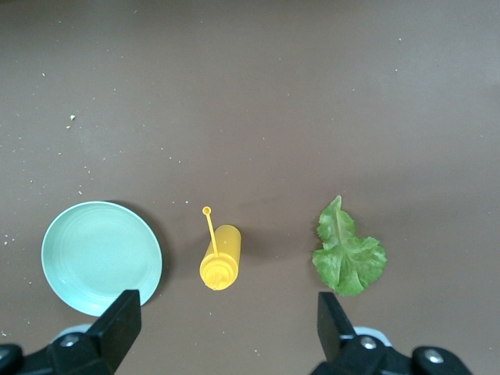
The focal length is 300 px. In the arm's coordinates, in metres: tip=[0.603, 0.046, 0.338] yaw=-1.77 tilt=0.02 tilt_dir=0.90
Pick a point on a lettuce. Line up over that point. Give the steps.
Lettuce: pixel (344, 255)
Where the gripper would land: (247, 203)
Offset right in the image ~ 0.160 m
Offset up in the image ~ -0.088 m
Image right, in the arm's axes = (cos(yaw), sin(yaw)) = (cos(-1.77), sin(-1.77)) = (-0.198, -0.980)
Image up, in the arm's axes = (-sin(yaw), cos(yaw)) = (0.980, -0.198)
Move = offset right * image right + offset up * image up = 0.160 * (-0.198, -0.980) + (-0.088) * (0.980, -0.198) = (-0.118, -0.139) m
Target = tip + move = (0.603, 0.046) + (-0.118, -0.139) = (0.485, -0.093) m
Distance to move = sqrt((-0.118)**2 + (-0.139)**2) = 0.182 m
Lined up before the move (within 0.02 m)? 0.182 >= 0.02, so no
